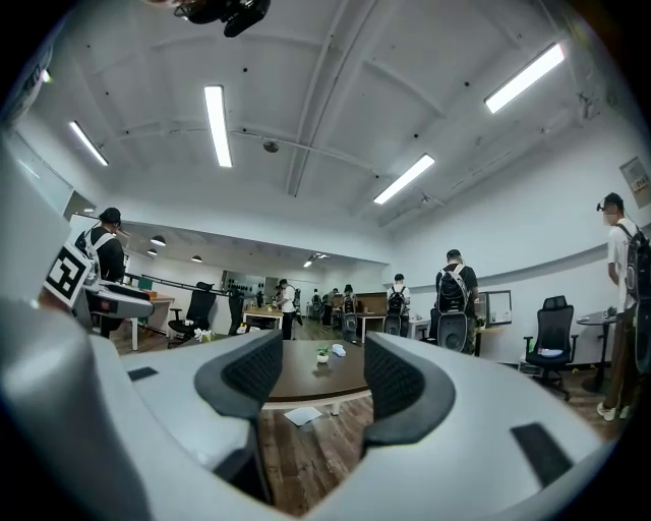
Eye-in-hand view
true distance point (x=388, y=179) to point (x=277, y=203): 2.39 m
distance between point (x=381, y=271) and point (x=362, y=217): 1.73 m
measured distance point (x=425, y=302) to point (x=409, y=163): 2.82 m
